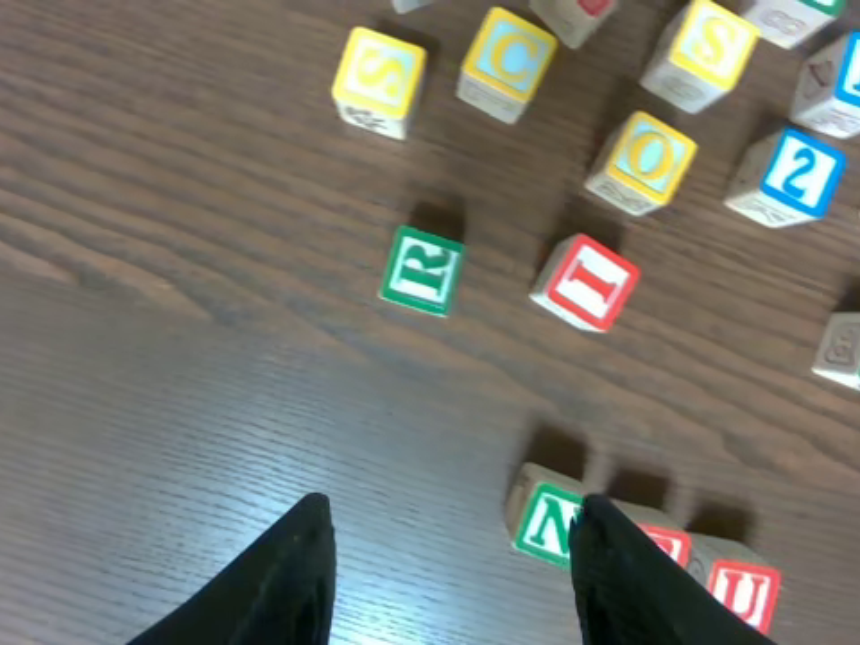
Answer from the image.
**Looking at the gripper, is the yellow cube @ (378, 81) off to its left or its right?**
left

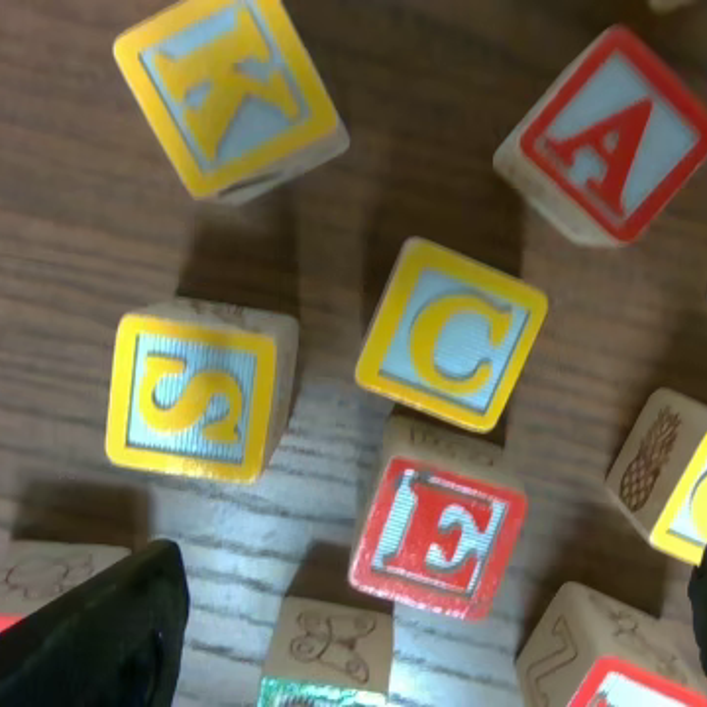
**Looking at the gripper, is the yellow-framed cube @ (215, 61) off to its left or its right?**
left

